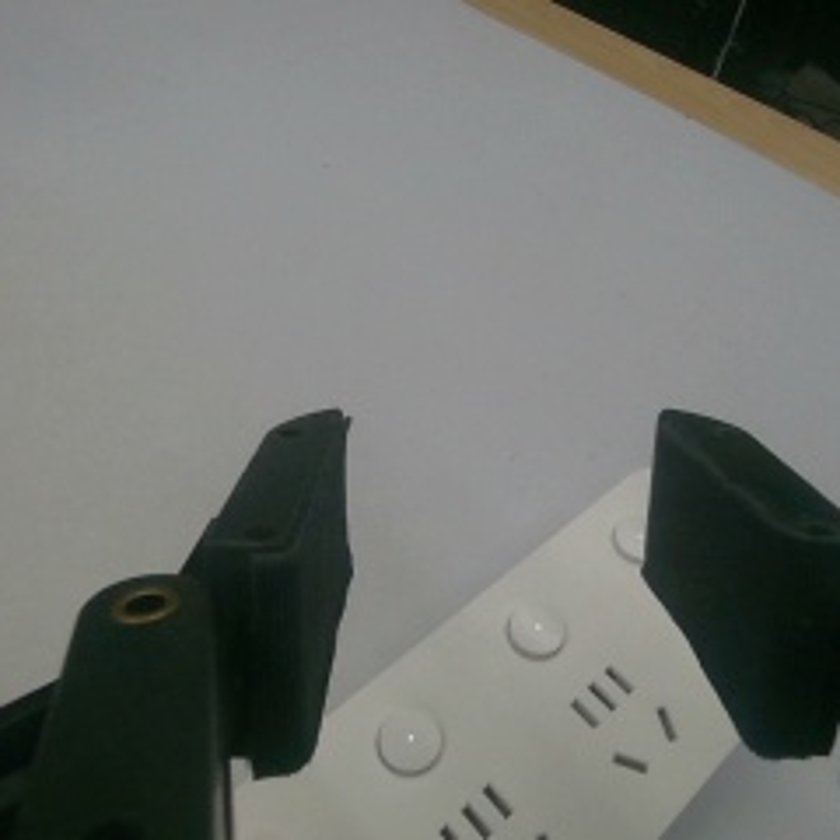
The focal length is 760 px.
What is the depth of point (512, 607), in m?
0.197
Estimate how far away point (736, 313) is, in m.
0.330
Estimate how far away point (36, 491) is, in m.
0.242
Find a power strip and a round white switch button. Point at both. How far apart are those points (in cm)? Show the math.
Power strip: pixel (544, 729), depth ~ 17.7 cm
Round white switch button: pixel (407, 740), depth ~ 17.1 cm
Offset across the image ~ 3.2 cm
Depth offset = 17.7 - 17.1 = 0.6 cm
Straight-line distance = sqrt(offset across the image**2 + depth offset**2) = sqrt(3.2**2 + 0.6**2) = 3.3 cm
